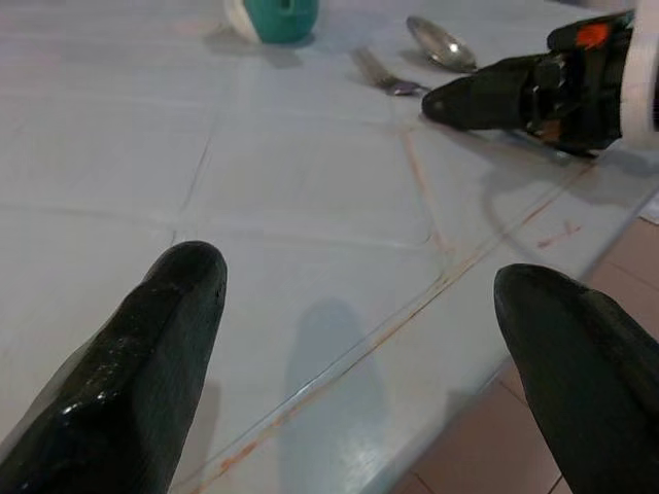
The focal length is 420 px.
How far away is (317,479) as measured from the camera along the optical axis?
114 mm

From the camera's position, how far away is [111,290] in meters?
0.156

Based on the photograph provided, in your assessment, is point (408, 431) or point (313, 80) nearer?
point (408, 431)

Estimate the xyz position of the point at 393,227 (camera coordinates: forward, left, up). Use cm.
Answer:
(18.7, -2.7, 0.9)

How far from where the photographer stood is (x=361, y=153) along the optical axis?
0.744 ft

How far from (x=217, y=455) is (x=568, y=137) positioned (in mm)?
216

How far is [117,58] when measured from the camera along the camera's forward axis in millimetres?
316

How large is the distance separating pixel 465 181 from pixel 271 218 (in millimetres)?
101

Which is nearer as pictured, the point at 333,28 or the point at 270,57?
the point at 270,57

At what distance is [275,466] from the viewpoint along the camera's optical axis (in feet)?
0.379

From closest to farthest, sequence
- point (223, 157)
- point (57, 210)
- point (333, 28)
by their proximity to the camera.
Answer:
point (57, 210) < point (223, 157) < point (333, 28)

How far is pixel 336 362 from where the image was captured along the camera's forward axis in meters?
0.139

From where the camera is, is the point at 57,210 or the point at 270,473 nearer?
the point at 270,473

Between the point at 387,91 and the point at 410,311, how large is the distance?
181mm

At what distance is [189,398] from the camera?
8.0 centimetres

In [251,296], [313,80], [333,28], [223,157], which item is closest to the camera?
[251,296]

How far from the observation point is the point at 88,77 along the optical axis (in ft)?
0.949

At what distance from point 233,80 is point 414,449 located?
25.8 centimetres

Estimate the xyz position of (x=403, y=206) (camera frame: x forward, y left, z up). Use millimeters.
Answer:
(197, -32, 20)

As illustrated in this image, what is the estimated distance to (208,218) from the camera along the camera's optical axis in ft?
0.610

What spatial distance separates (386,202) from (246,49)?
20.9cm

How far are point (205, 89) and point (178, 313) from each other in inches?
9.70

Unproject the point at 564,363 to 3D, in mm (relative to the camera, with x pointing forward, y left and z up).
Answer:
(74, -41, -20)
